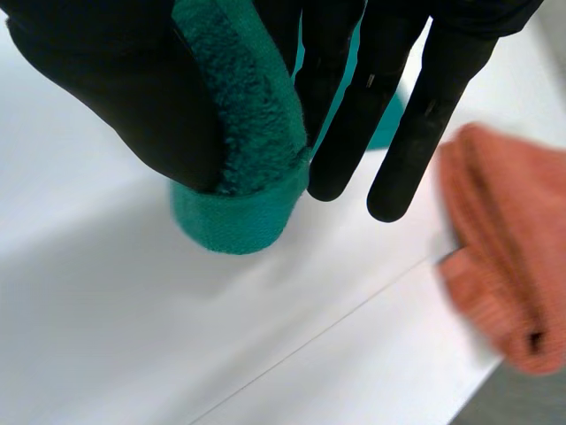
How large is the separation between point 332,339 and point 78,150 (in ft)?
0.678

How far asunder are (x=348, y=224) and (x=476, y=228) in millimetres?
128

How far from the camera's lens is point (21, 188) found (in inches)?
7.36

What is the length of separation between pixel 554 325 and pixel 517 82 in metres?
0.371

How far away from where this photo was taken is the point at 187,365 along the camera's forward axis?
206 mm

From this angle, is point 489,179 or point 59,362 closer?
point 59,362

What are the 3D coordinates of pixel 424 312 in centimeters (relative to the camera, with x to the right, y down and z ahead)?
(12.2, 8.6, 29.3)

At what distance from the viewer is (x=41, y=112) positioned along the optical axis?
0.197 m

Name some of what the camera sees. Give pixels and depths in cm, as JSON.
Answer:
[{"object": "orange towel", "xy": [504, 249], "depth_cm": 30.2}]

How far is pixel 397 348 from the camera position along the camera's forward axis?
273 mm

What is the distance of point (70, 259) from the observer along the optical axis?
190mm

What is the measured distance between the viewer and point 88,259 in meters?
0.194

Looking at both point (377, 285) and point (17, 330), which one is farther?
point (377, 285)

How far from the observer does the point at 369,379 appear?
0.844ft

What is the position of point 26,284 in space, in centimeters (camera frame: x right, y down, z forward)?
(-13.2, 3.9, 18.1)

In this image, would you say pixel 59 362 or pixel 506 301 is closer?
pixel 59 362

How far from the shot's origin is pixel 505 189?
30.9 centimetres

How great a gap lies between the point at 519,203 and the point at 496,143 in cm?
6.4
